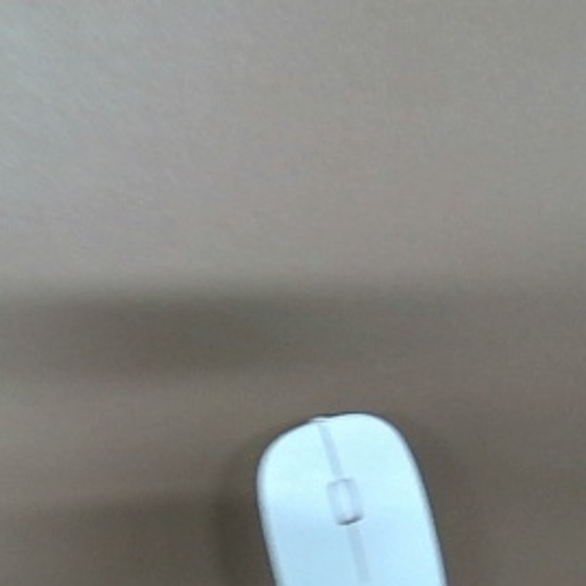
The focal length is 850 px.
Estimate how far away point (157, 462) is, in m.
0.301
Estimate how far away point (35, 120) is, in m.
0.271
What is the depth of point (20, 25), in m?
0.265
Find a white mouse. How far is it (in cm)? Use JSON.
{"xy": [343, 499], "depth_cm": 29.6}
